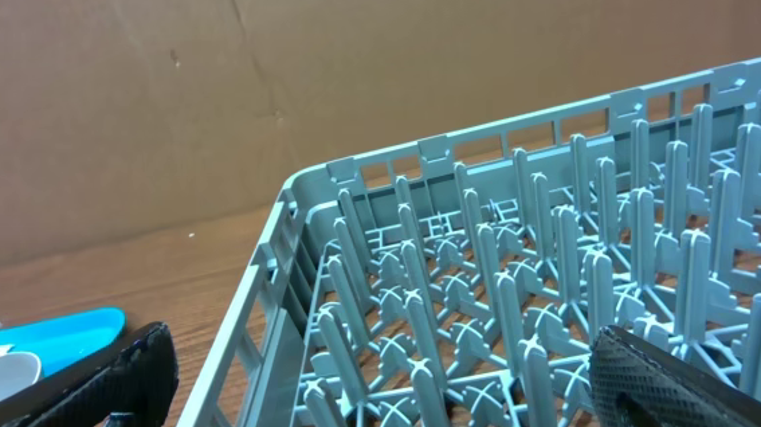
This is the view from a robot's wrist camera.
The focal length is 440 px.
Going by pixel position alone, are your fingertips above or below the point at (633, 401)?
Above.

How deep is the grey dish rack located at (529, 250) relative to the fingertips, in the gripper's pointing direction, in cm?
26 centimetres forward.

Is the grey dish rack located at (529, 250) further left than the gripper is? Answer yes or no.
No.

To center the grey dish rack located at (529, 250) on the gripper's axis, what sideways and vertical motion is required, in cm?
13 centimetres right; 14 centimetres down.

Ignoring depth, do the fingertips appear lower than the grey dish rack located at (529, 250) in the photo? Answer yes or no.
Yes.

